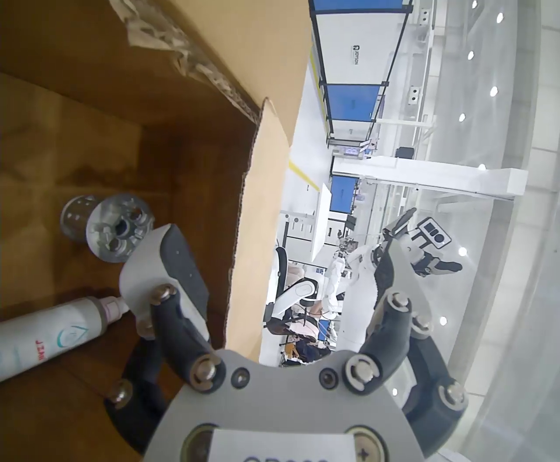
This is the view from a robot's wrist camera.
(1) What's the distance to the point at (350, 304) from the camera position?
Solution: approx. 0.51 m
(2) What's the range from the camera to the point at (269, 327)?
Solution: approx. 2.75 m
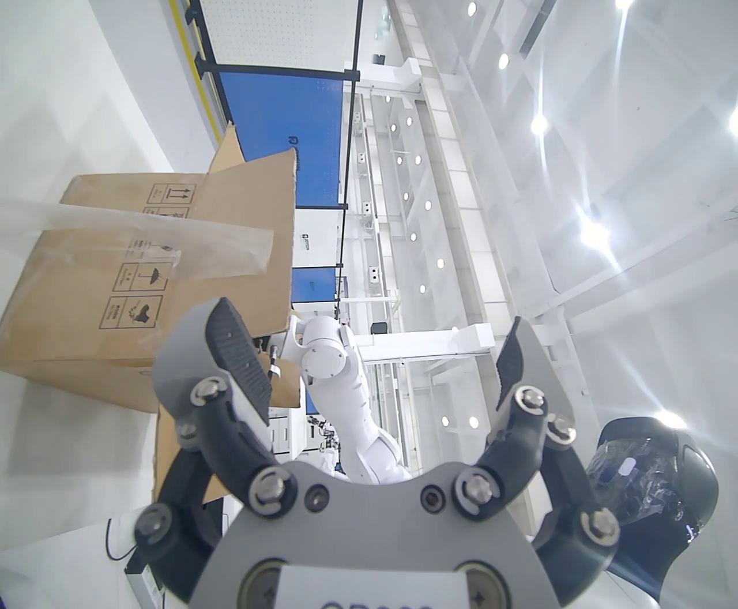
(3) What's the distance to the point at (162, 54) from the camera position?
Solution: approx. 1.45 m
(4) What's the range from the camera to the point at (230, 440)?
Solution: approx. 0.07 m
